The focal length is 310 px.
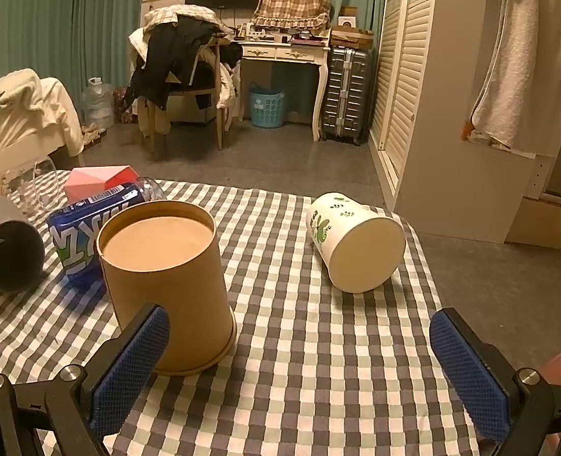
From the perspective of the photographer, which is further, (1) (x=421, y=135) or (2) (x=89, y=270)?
(1) (x=421, y=135)

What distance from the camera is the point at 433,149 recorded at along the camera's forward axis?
1.102 m

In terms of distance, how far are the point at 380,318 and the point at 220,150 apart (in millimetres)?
1956

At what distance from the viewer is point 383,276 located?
26.6 centimetres

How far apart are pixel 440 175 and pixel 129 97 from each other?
1.875m

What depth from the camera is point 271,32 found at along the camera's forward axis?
2.089m

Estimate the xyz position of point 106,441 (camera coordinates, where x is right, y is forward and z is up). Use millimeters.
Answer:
(-108, 135, -129)

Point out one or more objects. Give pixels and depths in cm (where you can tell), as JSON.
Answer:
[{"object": "grey cup", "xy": [9, 246]}, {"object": "white leaf-print cup", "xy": [354, 242], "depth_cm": 23.9}, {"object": "brown paper cup", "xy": [169, 282], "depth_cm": 15.4}, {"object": "pink faceted cup", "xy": [97, 180], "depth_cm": 28.9}, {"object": "blue printed cup", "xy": [88, 231], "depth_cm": 21.9}]

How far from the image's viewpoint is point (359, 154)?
7.030ft

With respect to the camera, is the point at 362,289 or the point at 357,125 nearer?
the point at 362,289

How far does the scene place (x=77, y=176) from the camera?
31.1 centimetres

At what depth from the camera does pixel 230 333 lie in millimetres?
212

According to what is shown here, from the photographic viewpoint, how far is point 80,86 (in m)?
2.854

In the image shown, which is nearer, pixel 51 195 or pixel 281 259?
pixel 281 259

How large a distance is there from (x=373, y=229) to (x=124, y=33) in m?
3.529

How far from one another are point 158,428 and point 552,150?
1580mm

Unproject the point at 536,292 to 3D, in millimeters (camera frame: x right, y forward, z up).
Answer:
(1082, 983, -290)

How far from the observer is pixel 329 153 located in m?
2.127
